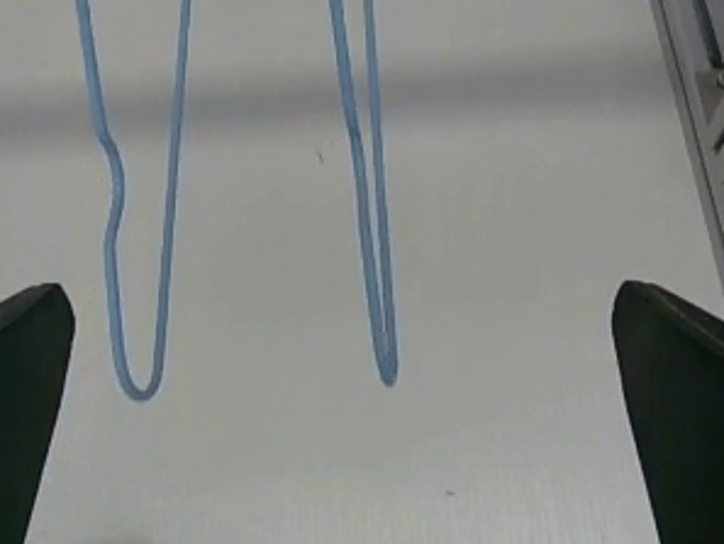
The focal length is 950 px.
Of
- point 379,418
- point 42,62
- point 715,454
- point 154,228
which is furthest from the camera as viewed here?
point 42,62

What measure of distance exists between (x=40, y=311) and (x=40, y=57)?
63.3 centimetres

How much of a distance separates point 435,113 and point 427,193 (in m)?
0.06

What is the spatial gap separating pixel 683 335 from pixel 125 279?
560 mm

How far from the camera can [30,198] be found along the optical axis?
673 millimetres

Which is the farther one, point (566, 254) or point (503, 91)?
point (503, 91)

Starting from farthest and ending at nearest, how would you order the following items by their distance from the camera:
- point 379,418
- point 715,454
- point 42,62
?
point 42,62
point 379,418
point 715,454

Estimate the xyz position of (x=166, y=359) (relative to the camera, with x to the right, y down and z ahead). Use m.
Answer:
(-0.127, 0.057, 0.624)

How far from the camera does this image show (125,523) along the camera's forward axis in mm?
591

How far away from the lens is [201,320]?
63.1cm

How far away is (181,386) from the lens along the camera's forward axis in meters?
0.62

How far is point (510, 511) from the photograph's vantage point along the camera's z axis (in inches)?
22.64

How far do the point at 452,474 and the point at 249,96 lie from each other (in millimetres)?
302

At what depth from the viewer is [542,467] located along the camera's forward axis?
582 mm

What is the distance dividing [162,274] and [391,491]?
0.21 metres

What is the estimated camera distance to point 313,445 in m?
0.60

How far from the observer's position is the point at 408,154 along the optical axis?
66.0cm

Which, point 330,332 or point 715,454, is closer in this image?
point 715,454

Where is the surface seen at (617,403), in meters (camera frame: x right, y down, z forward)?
(0.156, 0.080, 0.591)

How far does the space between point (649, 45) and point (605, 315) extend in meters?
0.21

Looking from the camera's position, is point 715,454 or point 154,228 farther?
point 154,228

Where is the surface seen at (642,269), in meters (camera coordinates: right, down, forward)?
(0.180, -0.002, 0.617)

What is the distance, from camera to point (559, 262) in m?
0.62
